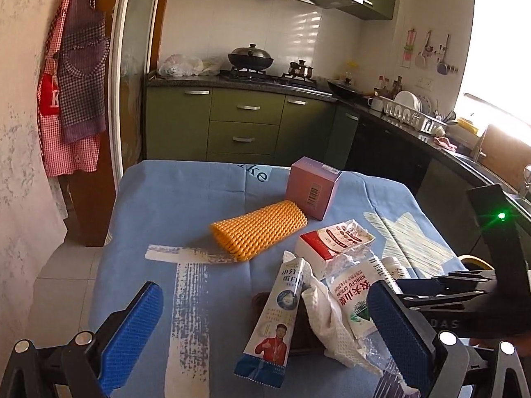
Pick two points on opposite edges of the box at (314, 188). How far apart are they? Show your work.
Physical span ~ 7.8 cm
Edges: (289, 177), (332, 197)
Span in pixels = sqrt((332 - 289)**2 + (197 - 177)**2) = 47 px
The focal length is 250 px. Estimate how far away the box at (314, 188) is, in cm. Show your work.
Depth = focal length * physical span / span in pixels = 250 * 7.8 / 47 = 41.5 cm
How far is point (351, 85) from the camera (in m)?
1.660
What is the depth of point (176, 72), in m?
1.355
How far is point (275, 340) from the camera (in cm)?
18.5
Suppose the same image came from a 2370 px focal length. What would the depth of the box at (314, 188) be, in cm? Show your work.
Depth = focal length * physical span / span in pixels = 2370 * 7.8 / 47 = 393.3 cm
